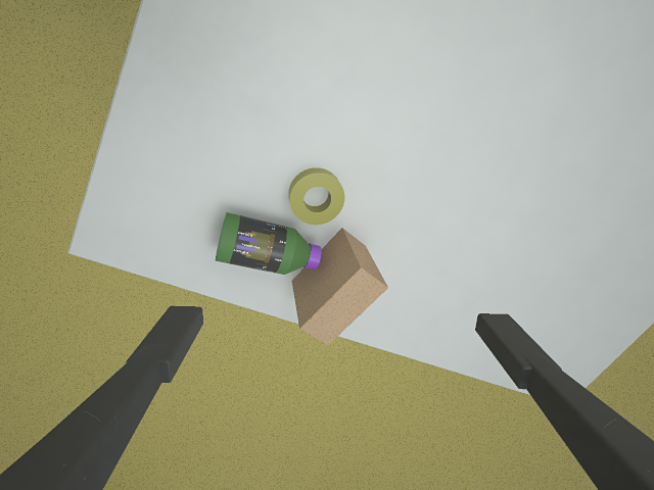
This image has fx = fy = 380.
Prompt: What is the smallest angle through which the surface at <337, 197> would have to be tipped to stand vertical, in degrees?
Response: 90 degrees

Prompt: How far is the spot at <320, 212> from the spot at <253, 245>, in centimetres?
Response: 9 cm

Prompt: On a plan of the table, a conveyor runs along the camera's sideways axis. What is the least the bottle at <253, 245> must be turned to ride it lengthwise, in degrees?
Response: 20 degrees

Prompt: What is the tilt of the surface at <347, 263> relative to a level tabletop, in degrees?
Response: 90 degrees

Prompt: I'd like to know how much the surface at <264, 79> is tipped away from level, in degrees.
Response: 0 degrees

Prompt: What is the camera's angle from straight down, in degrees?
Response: 30 degrees

